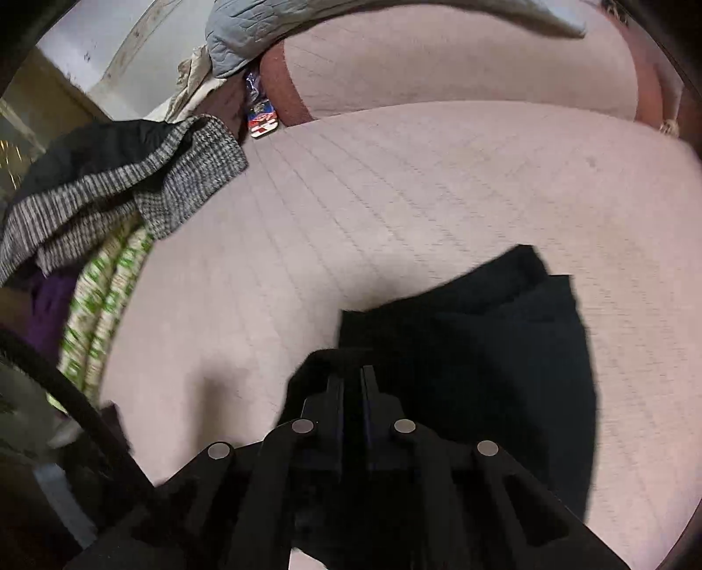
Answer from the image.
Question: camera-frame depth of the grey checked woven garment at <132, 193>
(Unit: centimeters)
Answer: 36.5 cm

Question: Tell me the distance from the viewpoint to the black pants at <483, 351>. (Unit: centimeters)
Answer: 15.0 cm

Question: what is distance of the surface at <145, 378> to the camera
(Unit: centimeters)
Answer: 29.5 cm

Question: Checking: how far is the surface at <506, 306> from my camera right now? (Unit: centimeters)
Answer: 15.5 cm

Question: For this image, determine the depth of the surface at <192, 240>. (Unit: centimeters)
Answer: 37.5 cm

